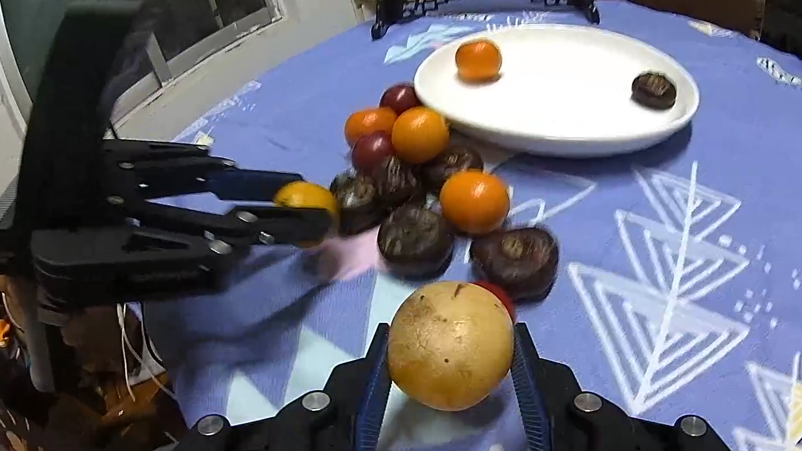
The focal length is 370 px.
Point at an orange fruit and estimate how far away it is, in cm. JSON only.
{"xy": [475, 200], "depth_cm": 19.3}
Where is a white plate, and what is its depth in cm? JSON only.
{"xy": [561, 94], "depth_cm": 30.4}
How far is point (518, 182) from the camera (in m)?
0.239
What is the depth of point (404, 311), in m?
0.109
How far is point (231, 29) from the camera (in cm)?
106.4
